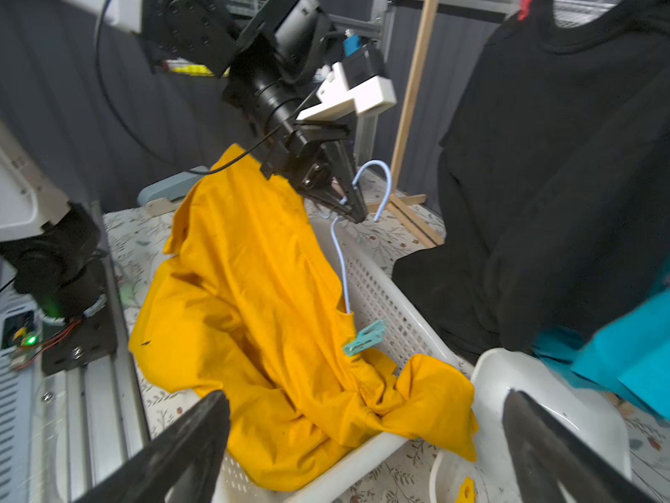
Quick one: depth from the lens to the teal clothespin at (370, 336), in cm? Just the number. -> 33.9
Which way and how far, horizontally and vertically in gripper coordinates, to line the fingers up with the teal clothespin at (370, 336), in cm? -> 0.3 to the left / 15.3 down
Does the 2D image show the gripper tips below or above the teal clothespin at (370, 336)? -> below
